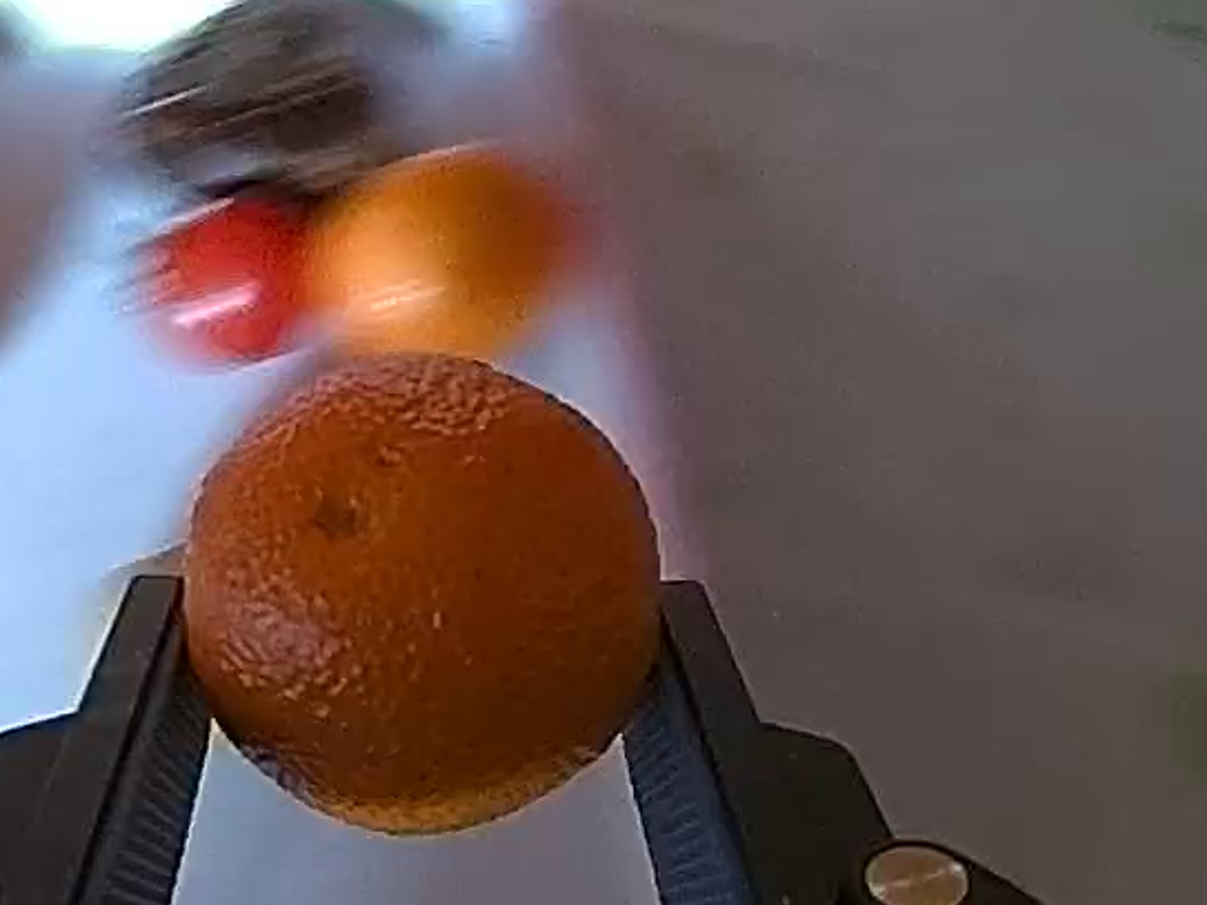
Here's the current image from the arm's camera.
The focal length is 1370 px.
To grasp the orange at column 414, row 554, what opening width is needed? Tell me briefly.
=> roughly 0.036 m
